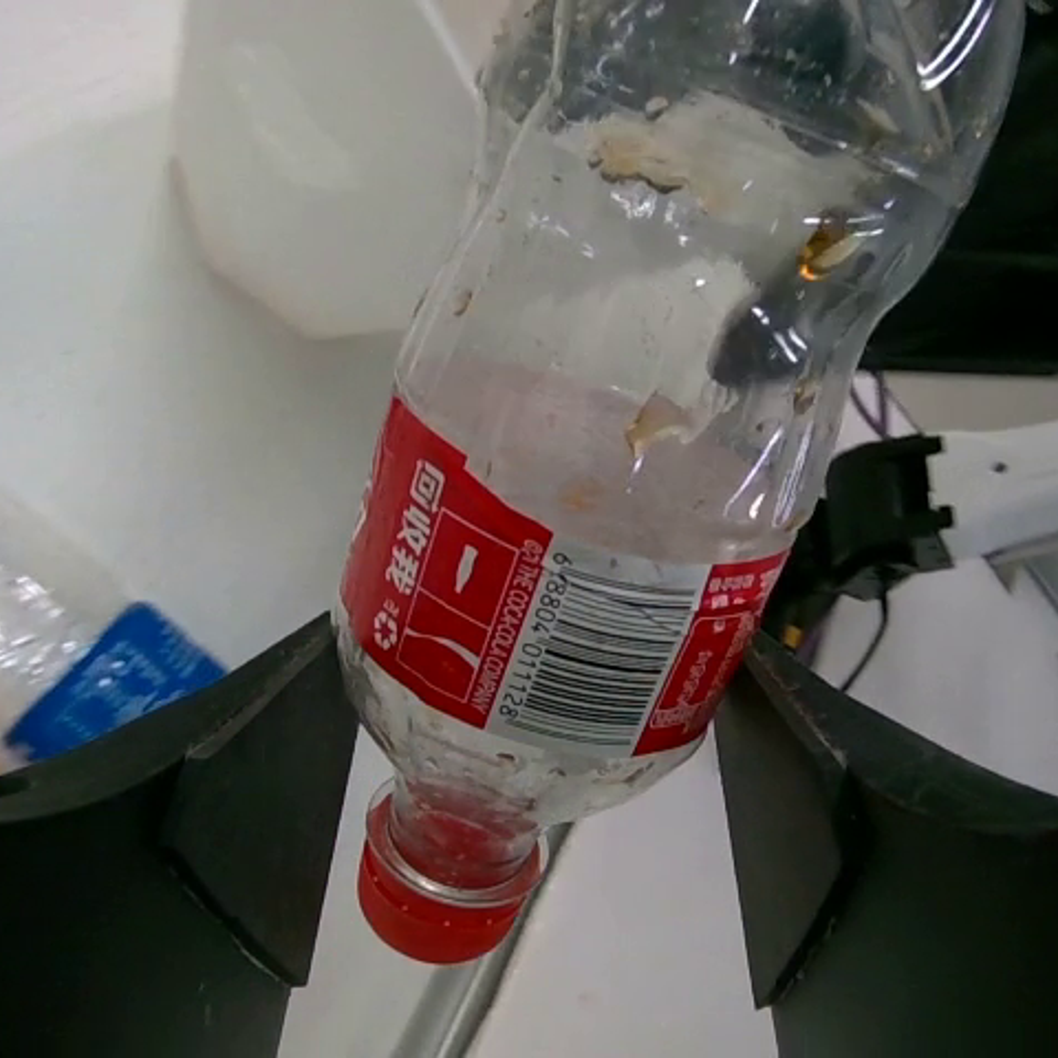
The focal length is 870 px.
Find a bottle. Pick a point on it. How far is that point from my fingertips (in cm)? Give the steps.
Where the fingertips would meet: pixel (536, 635), depth ≈ 14.9 cm
Bottle: pixel (719, 177), depth ≈ 8.5 cm
Ahead = object depth − fingertip depth = 8.5 − 14.9 = -6.4 cm
Right of the fingertips ≈ 2.0 cm
Down from the fingertips ≈ -5.2 cm
Total distance = √(ahead² + right² + down²) = √((-6.4)² + 2.0² + (-5.2)²) = 8.5 cm
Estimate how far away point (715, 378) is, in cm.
9.4
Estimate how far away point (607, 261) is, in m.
0.090
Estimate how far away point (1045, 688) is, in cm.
84.2
